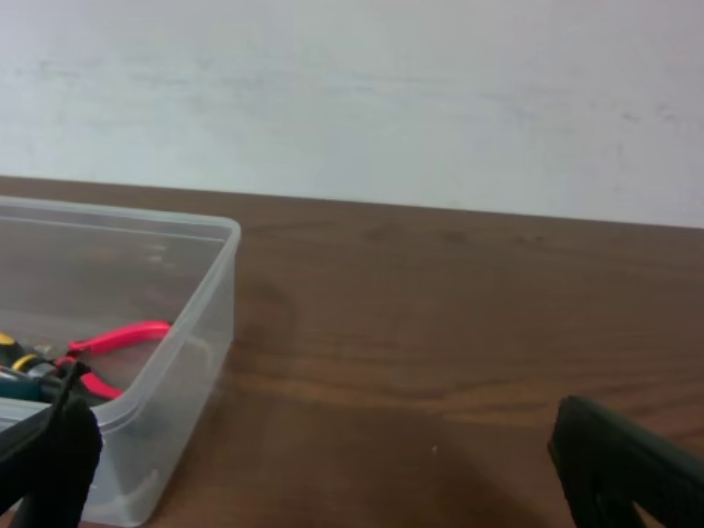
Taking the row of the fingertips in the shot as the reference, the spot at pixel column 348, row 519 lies below it.
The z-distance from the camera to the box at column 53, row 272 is 36.9 centimeters.
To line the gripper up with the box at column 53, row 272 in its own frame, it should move 21.1 centimeters left and 8.9 centimeters down.
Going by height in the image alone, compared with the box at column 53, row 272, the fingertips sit lower.
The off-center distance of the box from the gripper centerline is 21.1 centimeters left.
